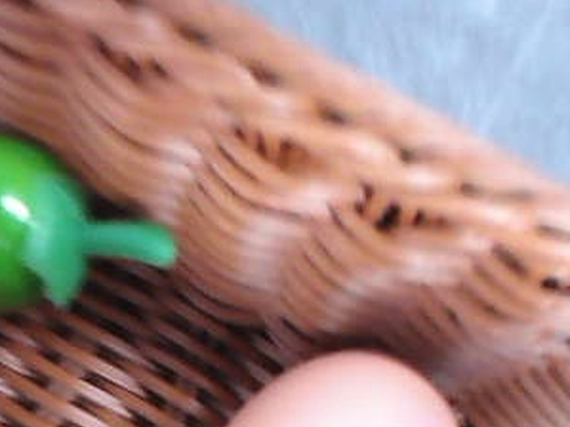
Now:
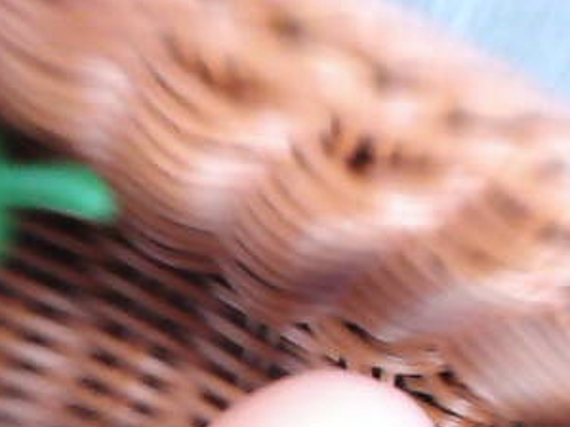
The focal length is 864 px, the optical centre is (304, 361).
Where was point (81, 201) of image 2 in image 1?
[152, 250]
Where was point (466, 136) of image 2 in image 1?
[473, 204]
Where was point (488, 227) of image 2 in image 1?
[495, 282]
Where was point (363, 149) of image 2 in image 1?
[389, 213]
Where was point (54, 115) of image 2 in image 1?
[134, 181]
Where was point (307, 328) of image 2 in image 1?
hidden
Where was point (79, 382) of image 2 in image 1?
[132, 423]
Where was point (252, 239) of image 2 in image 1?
[294, 295]
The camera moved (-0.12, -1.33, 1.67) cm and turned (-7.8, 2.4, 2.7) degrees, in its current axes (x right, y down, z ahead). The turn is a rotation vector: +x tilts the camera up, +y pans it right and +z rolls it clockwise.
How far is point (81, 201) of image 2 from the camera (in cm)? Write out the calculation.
Match in image 1: (152, 250)
Lens distortion: small
Corrected for the turn = (152, 250) rotated by (7.8, -2.4, -2.7) degrees = (102, 135)
Shift in y = 135 − 201 = -66 px
Pixels from centre = 135 − 361 = -226 px
Depth = (focal length × move down − pixels from centre × move ahead) / shift = (864 × (-1.33) − (-226) × 1.67) / (-66) = (-1149.12 − (-377.42)) / (-66) = -771.7 / (-66) = 11.7 cm
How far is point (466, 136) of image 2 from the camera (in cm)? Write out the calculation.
Match in image 1: (473, 204)
Lens distortion: small
Corrected for the turn = (473, 204) rotated by (7.8, -2.4, -2.7) degrees = (430, 73)
Shift in y = 73 − 136 = -63 px
Pixels from centre = 73 − 361 = -288 px
Depth = (focal length × move down − pixels from centre × move ahead) / shift = (864 × (-1.33) − (-288) × 1.67) / (-63) = (-1149.12 − (-480.96)) / (-63) = -668.16 / (-63) = 10.6 cm
